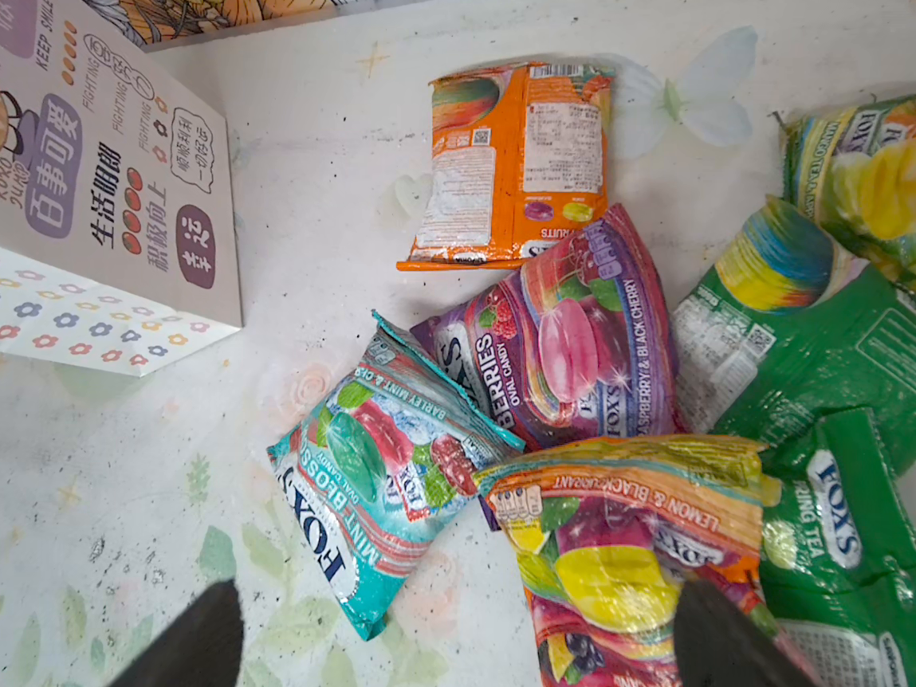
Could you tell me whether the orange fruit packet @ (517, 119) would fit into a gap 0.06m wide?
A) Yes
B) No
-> B)
